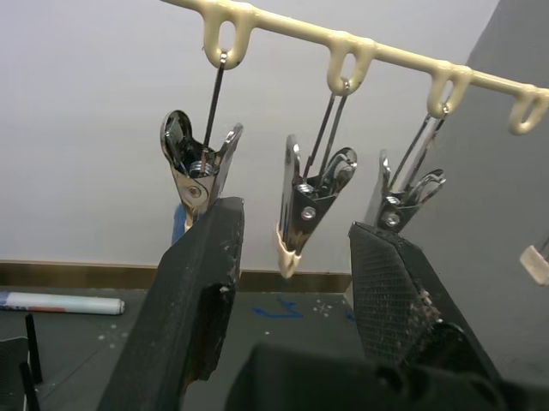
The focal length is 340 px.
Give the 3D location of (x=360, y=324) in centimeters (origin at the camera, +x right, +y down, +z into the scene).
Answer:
(2.3, 3.1, 8.9)

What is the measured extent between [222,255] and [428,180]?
0.227 meters

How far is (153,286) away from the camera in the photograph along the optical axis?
6.9cm

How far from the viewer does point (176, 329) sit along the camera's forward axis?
0.217 ft

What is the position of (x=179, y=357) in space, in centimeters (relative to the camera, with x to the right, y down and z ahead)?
(-1.9, 3.0, 6.6)

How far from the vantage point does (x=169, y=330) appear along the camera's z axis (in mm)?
66

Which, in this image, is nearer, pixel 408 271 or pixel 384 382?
pixel 384 382

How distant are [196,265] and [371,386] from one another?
0.128 feet

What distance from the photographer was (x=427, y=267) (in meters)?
0.076

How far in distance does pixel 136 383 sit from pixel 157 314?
13mm

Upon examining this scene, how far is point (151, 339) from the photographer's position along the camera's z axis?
6.7 cm

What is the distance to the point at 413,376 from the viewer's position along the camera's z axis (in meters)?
0.052

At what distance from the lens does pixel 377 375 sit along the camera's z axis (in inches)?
2.03

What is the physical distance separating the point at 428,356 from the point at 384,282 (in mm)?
19

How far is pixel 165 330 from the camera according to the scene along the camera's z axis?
0.066 meters

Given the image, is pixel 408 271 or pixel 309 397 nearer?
pixel 309 397

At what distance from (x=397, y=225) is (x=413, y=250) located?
0.653 feet

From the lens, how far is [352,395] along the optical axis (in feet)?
0.157

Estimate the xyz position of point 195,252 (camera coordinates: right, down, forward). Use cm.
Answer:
(-1.7, 1.0, 7.1)
